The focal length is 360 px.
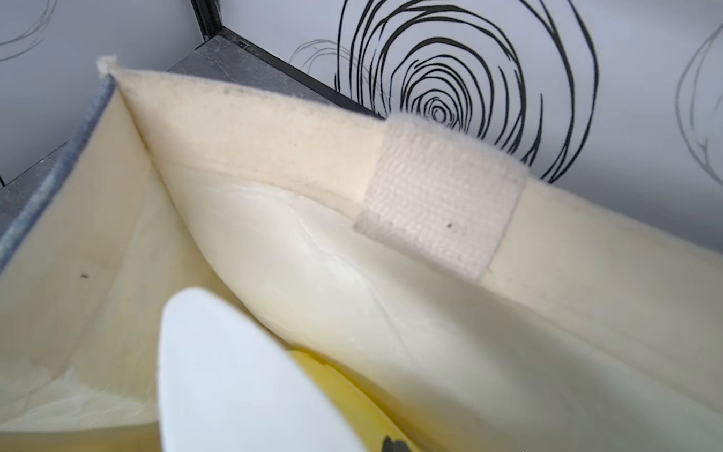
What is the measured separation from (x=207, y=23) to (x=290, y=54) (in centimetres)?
17.5

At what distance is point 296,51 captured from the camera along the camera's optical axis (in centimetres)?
55.9

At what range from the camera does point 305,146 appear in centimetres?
10.5

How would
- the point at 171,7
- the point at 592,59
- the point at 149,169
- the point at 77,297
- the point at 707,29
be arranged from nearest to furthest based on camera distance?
the point at 77,297, the point at 149,169, the point at 707,29, the point at 592,59, the point at 171,7

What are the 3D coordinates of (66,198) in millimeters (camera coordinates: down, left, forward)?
(-7, 82, 89)

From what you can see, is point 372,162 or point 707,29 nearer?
point 372,162

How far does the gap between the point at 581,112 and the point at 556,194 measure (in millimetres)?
330

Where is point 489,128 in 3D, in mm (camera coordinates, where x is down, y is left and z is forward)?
(-99, -138, 438)

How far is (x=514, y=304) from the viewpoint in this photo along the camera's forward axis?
0.103 meters

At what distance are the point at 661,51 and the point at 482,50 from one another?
0.137 meters

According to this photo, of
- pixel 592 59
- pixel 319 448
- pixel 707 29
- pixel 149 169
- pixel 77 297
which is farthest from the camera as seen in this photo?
pixel 592 59

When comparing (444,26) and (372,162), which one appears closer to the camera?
(372,162)

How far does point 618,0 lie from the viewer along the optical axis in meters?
0.312

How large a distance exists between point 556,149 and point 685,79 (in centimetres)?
10.4

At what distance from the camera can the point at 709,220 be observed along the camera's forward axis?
0.357 m

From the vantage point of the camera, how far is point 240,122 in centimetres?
10.6

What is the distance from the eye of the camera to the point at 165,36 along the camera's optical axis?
57.2cm

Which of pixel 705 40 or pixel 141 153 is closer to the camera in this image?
pixel 141 153

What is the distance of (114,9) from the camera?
49.8cm

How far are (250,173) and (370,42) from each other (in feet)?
1.340

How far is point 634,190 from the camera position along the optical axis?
381mm

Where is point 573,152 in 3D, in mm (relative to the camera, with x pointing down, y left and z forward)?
(-66, -203, 397)

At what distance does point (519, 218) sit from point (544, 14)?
1.047 ft
